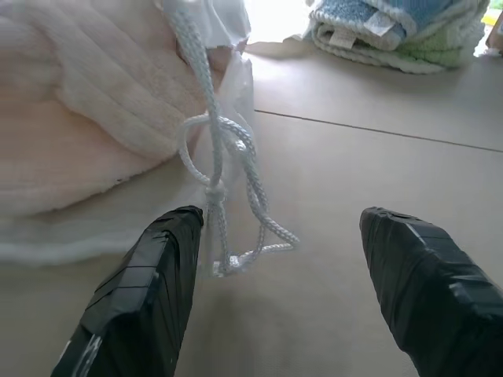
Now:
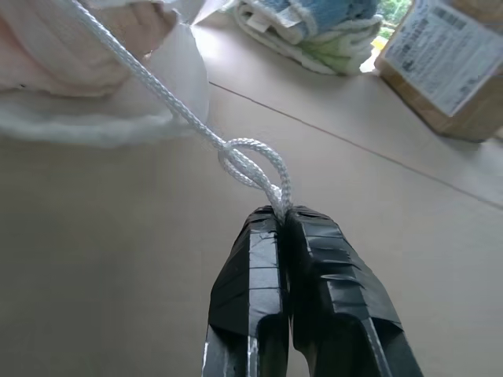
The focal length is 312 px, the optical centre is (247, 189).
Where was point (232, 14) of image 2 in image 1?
[311, 39]
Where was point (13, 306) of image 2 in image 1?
out of view
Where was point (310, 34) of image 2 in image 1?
[408, 35]
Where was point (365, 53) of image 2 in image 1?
[476, 34]
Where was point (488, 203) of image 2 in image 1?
out of view
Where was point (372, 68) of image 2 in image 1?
[485, 49]
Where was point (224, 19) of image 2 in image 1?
[303, 46]
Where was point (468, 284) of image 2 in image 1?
out of view
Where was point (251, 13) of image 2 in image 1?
[331, 32]
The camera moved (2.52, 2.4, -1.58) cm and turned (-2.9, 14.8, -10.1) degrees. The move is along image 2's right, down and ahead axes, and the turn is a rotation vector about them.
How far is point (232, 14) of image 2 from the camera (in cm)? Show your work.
In image 1: (311, 39)
Lens distortion: small
Without the rotation = (311, 39) rotated by (2.9, -14.8, 10.1) degrees = (257, 30)
Parallax in x = 257 - 232 = 25 px
Pixels from centre = 257 - 247 = 10 px
Depth = (focal length * move right - pixels from centre * move ahead) / parallax = (312 * 2.52 - 10 * (-1.58)) / 25 = (786.24 - (-15.8)) / 25 = 802.04 / 25 = 32.1 cm
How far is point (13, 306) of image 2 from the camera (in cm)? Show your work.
In image 1: out of view, so can't triangulate
Depth ≈ 9.4 cm
